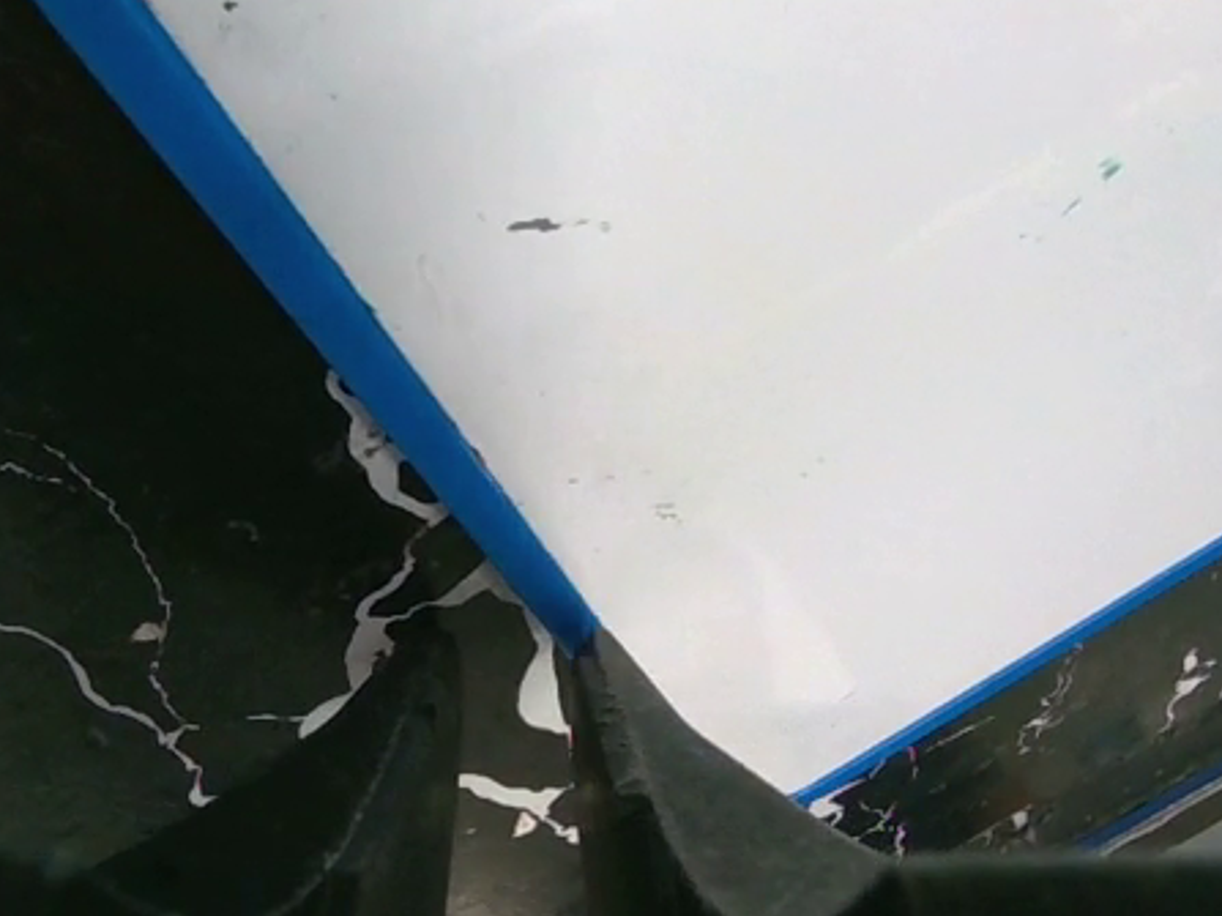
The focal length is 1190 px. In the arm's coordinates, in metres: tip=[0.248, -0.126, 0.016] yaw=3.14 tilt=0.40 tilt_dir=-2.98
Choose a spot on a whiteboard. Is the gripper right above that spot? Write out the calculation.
Whiteboard: at (928, 195)
Spot straight below the gripper: (499, 621)
Offset right in the image ≈ 0.048 m
Offset up in the image ≈ 0.052 m
Image right, in the arm's axes = (cos(yaw), sin(yaw)) = (cos(3.14), sin(3.14)) = (-1.000, 0.002)
Image up, in the arm's axes = (-sin(yaw), cos(yaw)) = (-0.002, -1.000)
Move = offset right × image right + offset up × image up = 0.048 × (-1.000, 0.002) + 0.052 × (-0.002, -1.000) = (-0.048, -0.052) m
Goal = tip + move = (0.248, -0.126) + (-0.048, -0.052) = (0.200, -0.178) m
Length of the move = √((-0.048)² + (-0.052)²) = 0.071 m
Lined up (within 0.02 m)? 0.071 ≥ 0.02, so no
